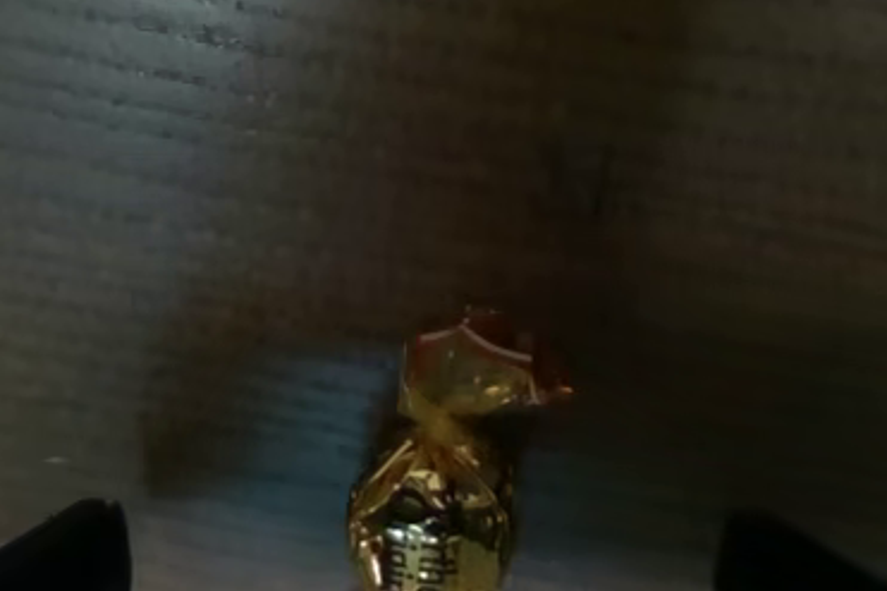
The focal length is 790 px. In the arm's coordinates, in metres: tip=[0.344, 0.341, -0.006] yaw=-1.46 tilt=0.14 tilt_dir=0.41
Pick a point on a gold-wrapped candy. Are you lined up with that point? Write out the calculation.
Gold-wrapped candy: pixel (436, 506)
Going straight down, the gripper lands at: (433, 508)
Error right in the picture ≈ 0.001 m
Error up in the picture ≈ 0.005 m
Picture right, in the arm's axes = (cos(yaw), sin(yaw)) = (cos(-1.46), sin(-1.46)) = (0.111, -0.994)
Picture up, in the arm's axes = (-sin(yaw), cos(yaw)) = (0.994, 0.111)
Move = error right × picture right + error up × picture up = 0.001 × (0.111, -0.994) + 0.005 × (0.994, 0.111) = (0.005, 0.000) m
Target = tip + move = (0.344, 0.341) + (0.005, 0.000) = (0.349, 0.341) m
Distance to move = √(0.005² + 0.000²) = 0.005 m
Lined up (within 0.02 m)? 0.005 < 0.02, so yes
